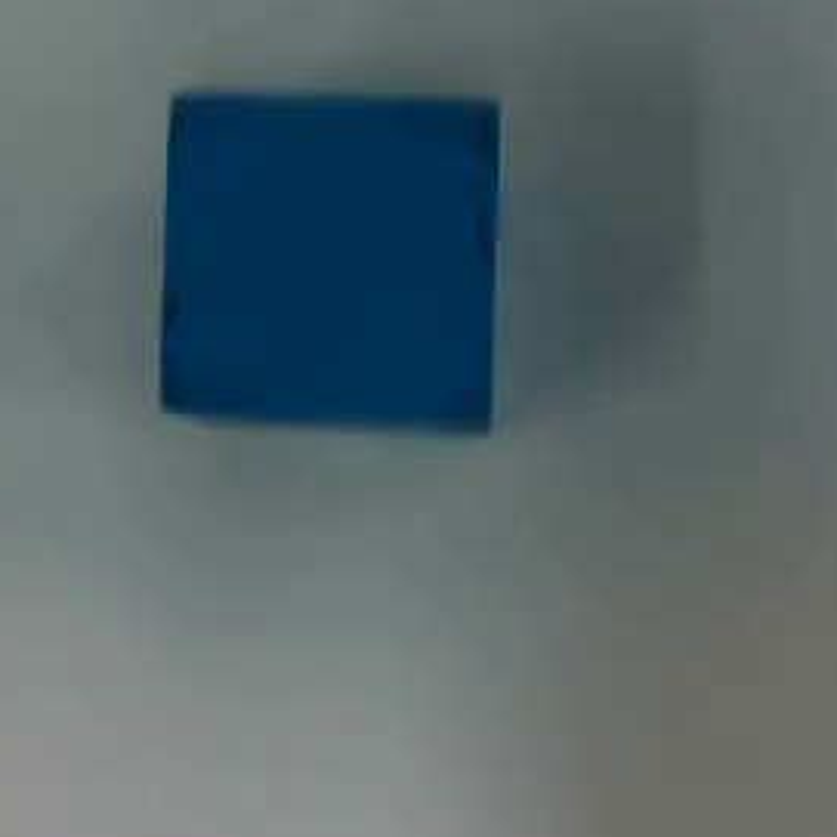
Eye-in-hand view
<question>How wide does the hand have to open to take the blue block? A rough figure will do.</question>
<answer>A gripper closing on the blue block needs an opening of about 5 cm.</answer>
